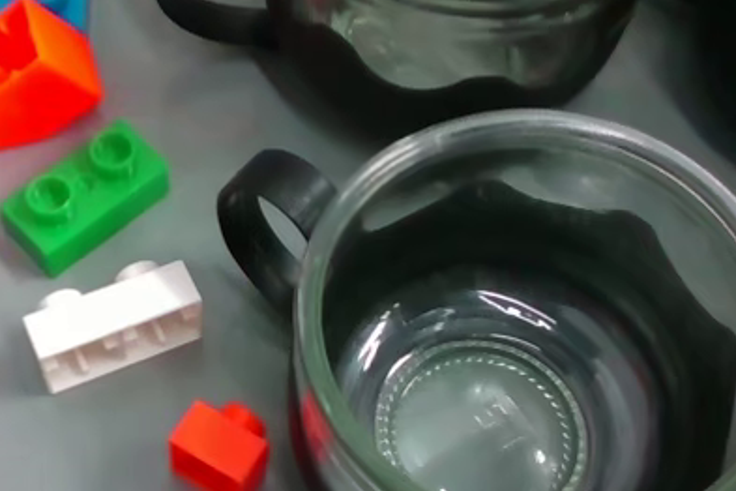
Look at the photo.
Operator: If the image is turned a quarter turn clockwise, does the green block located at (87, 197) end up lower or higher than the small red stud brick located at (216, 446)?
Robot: higher
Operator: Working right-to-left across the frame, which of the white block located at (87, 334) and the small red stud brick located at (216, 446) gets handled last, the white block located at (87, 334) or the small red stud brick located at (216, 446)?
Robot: the white block
